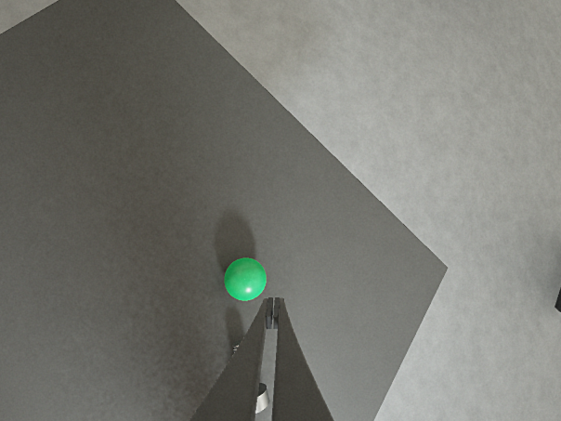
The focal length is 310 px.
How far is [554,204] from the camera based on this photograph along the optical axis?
1676 millimetres

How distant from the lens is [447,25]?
5.232 ft

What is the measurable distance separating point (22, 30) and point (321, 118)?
104.8 cm

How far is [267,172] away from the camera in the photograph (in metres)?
0.344

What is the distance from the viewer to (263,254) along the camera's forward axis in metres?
0.328

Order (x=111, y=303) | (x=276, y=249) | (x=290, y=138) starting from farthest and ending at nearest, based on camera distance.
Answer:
(x=290, y=138) → (x=276, y=249) → (x=111, y=303)

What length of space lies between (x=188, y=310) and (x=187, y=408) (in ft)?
0.277

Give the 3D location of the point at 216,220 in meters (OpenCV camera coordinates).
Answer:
(-0.065, 0.010, 0.317)

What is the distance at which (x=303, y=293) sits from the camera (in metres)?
0.337

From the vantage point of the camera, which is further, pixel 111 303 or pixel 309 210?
pixel 309 210

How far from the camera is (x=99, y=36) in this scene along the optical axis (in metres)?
0.305

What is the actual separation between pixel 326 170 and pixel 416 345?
1.137m

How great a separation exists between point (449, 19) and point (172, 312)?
198.3 centimetres

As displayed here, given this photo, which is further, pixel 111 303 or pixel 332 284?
pixel 332 284

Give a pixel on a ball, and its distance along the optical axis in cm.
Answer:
(245, 279), 27.8 cm

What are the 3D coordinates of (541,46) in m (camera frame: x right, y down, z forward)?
(1.630, -1.020, 1.885)

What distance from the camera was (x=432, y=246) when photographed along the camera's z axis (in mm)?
1327

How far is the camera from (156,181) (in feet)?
0.993
